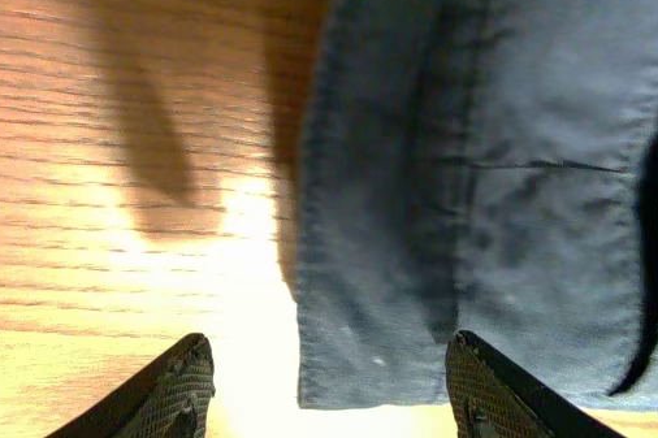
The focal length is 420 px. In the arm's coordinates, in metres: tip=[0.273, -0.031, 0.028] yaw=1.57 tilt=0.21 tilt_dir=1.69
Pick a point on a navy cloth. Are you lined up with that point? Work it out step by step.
Navy cloth: pixel (523, 196)
Going straight down, the gripper lands at: (303, 273)
Offset right in the image ≈ 0.065 m
Offset up in the image ≈ 0.021 m
Image right, in the arm's axes = (cos(yaw), sin(yaw)) = (cos(1.57), sin(1.57)) = (0.001, 1.000)
Image up, in the arm's axes = (-sin(yaw), cos(yaw)) = (-1.000, 0.001)
Move = offset right × image right + offset up × image up = 0.065 × (0.001, 1.000) + 0.021 × (-1.000, 0.001) = (-0.021, 0.065) m
Goal = tip + move = (0.273, -0.031) + (-0.021, 0.065) = (0.252, 0.034) m
Length of the move = √((-0.021)² + 0.065²) = 0.068 m
Lined up (within 0.02 m)? 0.068 ≥ 0.02, so no
